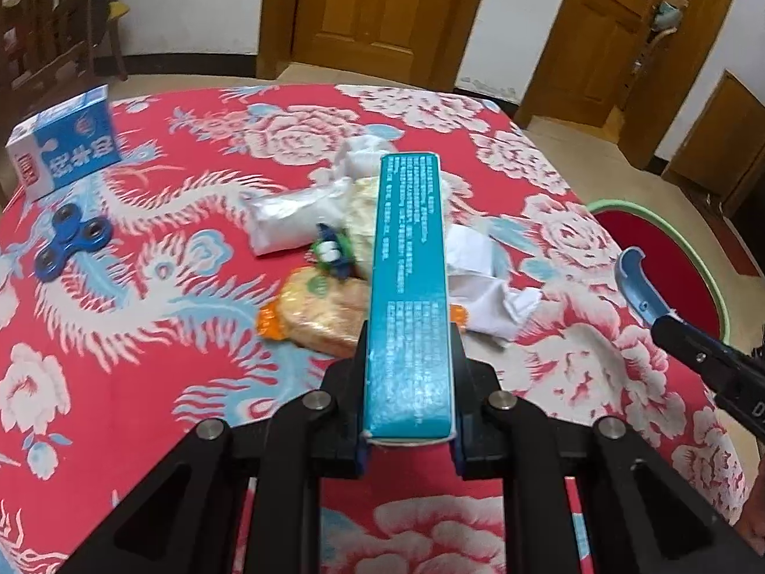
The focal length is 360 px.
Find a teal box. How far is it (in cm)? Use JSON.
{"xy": [410, 379], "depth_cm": 8.0}
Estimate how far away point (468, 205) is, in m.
0.289
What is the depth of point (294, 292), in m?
0.173
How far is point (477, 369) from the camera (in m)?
0.092
